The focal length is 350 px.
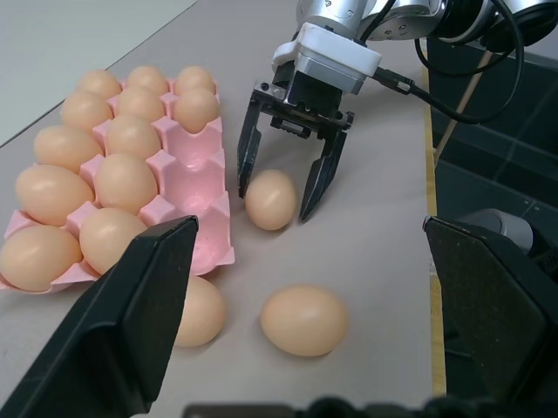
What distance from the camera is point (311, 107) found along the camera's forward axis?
24.4cm

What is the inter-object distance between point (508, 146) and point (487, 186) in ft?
0.46

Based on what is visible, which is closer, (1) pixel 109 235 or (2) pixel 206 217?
(1) pixel 109 235

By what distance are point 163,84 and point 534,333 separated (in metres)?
0.34

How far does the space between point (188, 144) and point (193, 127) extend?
0.02 m

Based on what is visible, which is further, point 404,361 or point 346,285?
point 346,285

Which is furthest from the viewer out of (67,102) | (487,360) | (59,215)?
(67,102)

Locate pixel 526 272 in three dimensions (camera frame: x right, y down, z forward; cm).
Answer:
(4.9, 1.2, 6.7)

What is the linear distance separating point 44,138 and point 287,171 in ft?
0.61

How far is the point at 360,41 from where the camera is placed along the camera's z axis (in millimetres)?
262

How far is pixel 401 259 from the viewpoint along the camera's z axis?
24.6cm

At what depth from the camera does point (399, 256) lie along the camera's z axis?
248 mm

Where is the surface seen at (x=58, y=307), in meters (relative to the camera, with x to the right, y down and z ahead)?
(-0.132, 0.058, 0.202)

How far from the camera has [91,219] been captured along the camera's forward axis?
0.641 ft

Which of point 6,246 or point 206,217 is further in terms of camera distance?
point 206,217

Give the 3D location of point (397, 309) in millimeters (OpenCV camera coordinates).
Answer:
(77, 64, 220)

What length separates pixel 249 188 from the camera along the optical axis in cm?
24.3

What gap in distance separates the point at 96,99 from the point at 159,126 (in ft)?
0.21

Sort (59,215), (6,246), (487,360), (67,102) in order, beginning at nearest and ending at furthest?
1. (487,360)
2. (6,246)
3. (59,215)
4. (67,102)

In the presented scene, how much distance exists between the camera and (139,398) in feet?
0.22

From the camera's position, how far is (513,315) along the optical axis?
0.07m

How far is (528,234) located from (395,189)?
0.21m

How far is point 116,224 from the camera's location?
197mm
